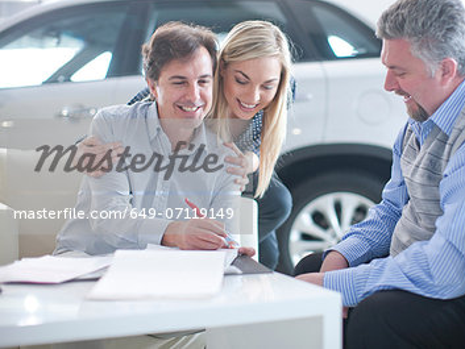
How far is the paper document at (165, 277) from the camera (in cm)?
245.9
